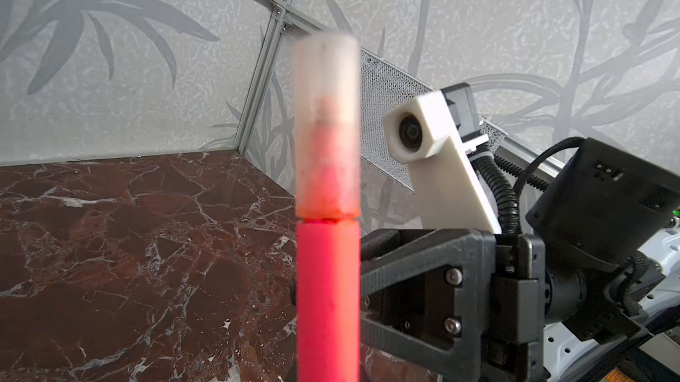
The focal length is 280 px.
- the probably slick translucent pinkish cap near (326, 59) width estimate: 1.3cm
